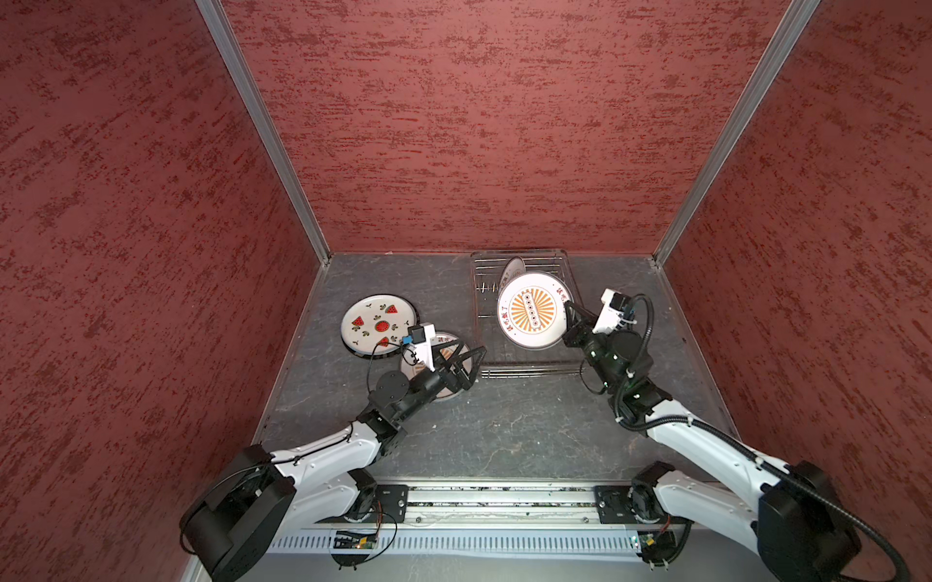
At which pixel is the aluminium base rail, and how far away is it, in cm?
(430, 506), 76.5 cm
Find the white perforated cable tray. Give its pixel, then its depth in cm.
(520, 542), 71.1 cm
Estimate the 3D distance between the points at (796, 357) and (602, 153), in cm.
66.2
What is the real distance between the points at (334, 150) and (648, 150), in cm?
87.7
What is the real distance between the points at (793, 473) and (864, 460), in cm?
33.3
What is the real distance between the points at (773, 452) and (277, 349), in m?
1.266
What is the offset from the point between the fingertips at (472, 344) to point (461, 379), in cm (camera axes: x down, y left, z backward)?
5.4, 1.9, 8.5
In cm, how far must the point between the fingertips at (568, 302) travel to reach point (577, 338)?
10.4
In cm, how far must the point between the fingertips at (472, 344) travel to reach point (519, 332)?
13.1
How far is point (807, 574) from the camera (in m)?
0.405
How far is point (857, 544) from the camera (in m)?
0.419
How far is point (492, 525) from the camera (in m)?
0.738
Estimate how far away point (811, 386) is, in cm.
71.1
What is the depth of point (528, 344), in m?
0.802
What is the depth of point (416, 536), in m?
0.720
